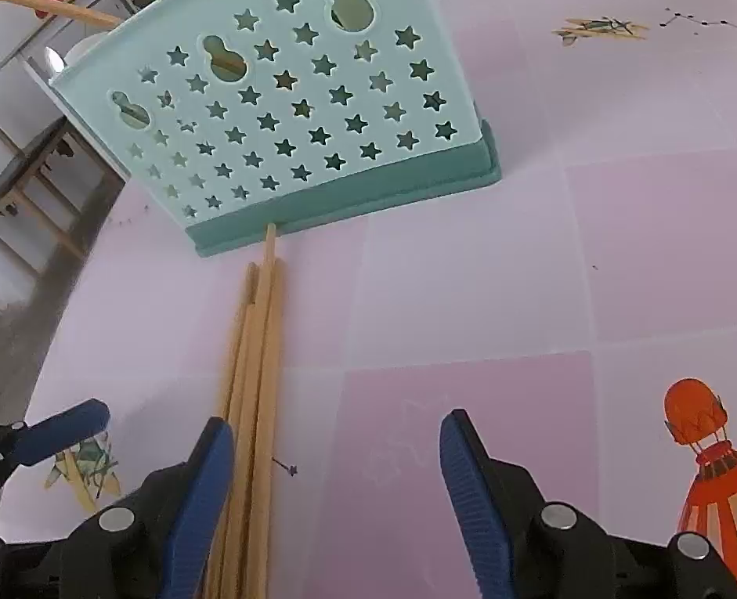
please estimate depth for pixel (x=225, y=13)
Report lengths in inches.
approx. 6.3 inches
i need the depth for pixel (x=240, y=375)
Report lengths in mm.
approx. 208 millimeters
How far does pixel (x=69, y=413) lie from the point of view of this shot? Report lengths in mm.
approx. 198 millimeters
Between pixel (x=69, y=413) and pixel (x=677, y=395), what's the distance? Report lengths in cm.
approx. 25.6 centimeters
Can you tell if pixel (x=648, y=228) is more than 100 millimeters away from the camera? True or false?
true
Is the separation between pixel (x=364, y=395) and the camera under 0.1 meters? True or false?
false
